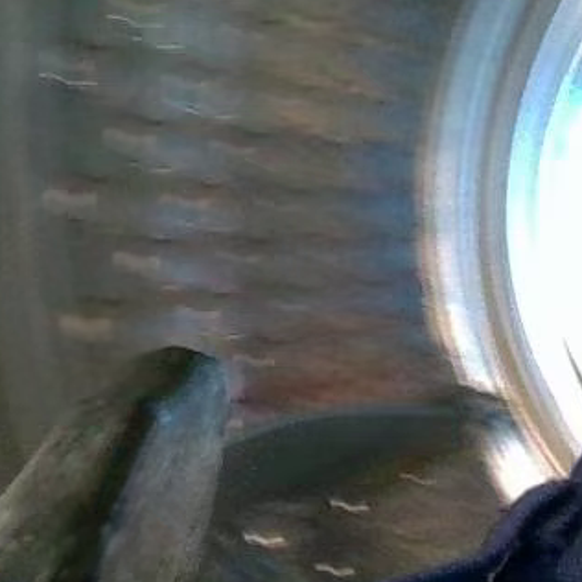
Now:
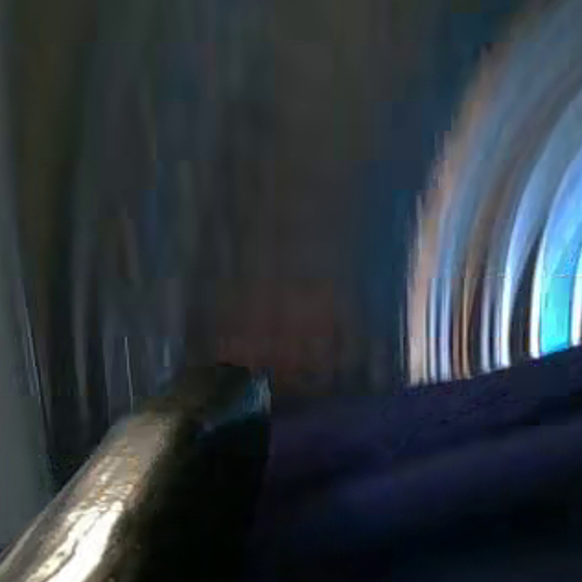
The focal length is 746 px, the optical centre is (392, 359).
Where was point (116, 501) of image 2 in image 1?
on the gripper
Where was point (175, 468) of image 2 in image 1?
on the gripper
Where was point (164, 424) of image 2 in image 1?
on the gripper
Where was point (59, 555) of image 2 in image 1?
on the gripper
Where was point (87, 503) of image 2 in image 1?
on the gripper
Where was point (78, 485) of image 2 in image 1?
on the gripper
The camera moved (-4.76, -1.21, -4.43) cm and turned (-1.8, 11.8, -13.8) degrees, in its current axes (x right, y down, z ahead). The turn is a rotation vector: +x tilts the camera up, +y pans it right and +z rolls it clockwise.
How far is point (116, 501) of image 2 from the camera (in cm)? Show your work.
Match in image 1: it moves with the camera, so can't triangulate
Estimated depth: about 6.2 cm
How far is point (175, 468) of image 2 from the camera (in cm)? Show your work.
Match in image 1: it moves with the camera, so can't triangulate
Estimated depth: about 6.6 cm
